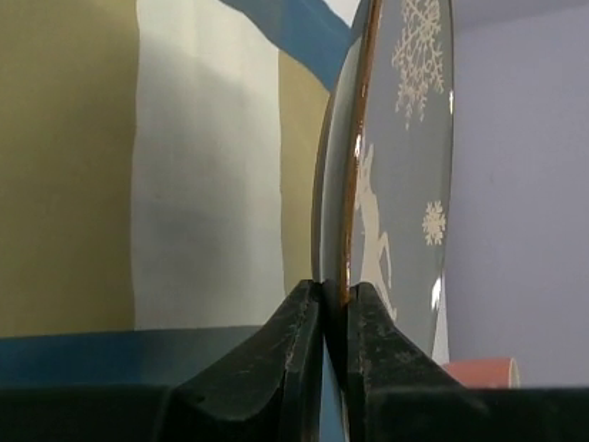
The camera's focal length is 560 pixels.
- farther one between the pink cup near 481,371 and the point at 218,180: pink cup near 481,371
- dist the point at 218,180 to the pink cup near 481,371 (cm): 43.5
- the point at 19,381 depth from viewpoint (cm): 20.2
